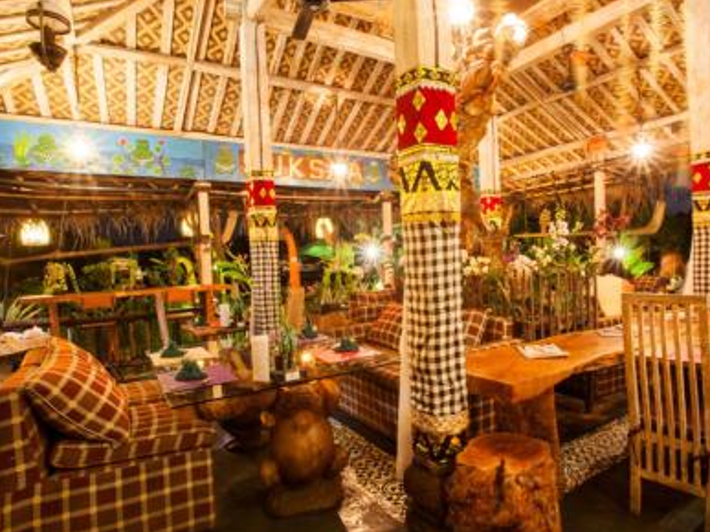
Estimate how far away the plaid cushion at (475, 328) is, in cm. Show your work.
Edges: (475, 309), (476, 346)
Physical size ≈ 36.3 cm
Apparent size = √((476 - 475)² + (346 - 309)²) = 37 px
Focal length ≈ 460 px
Distance = focal length · physical size / apparent size = 460 · 36.3 / 37 = 451.3 cm
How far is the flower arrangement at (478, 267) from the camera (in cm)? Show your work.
Edges: (463, 265), (490, 265)
Physical size ≈ 30.3 cm
Apparent size = 490 - 463 = 27 px
Distance = focal length · physical size / apparent size = 460 · 30.3 / 27 = 516.2 cm
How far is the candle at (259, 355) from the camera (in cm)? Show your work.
Edges: (259, 334), (261, 382)
Physical size ≈ 32.7 cm
Apparent size = √((261 - 259)² + (382 - 334)²) = 48 px
Distance = focal length · physical size / apparent size = 460 · 32.7 / 48 = 313.4 cm
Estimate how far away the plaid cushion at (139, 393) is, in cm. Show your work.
Edges: (124, 393), (161, 387)
Physical size ≈ 30.8 cm
Apparent size = √((161 - 124)² + (393 - 387)²) = 37 px
Distance = focal length · physical size / apparent size = 460 · 30.8 / 37 = 382.9 cm
